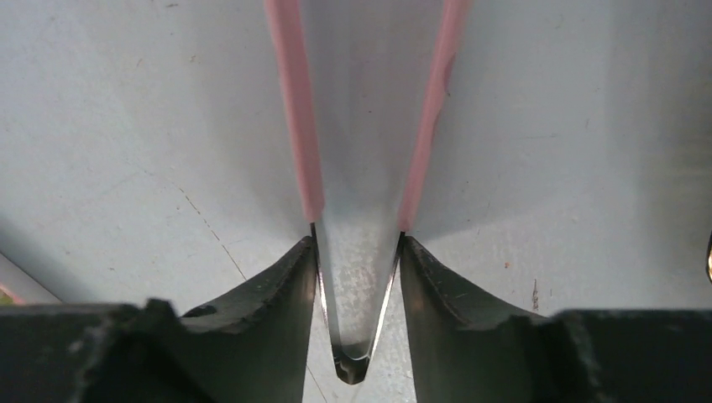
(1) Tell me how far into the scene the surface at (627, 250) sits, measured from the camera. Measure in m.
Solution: Close to 0.150 meters.
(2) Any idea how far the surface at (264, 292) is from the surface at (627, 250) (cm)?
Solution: Somewhere around 14.9 centimeters.
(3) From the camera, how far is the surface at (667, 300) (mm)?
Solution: 159 millimeters.
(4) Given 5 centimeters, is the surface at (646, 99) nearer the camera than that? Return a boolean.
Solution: False
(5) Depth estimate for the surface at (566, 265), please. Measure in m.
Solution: Maybe 0.154 meters.
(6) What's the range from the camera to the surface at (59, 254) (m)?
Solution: It's 0.158 meters away.
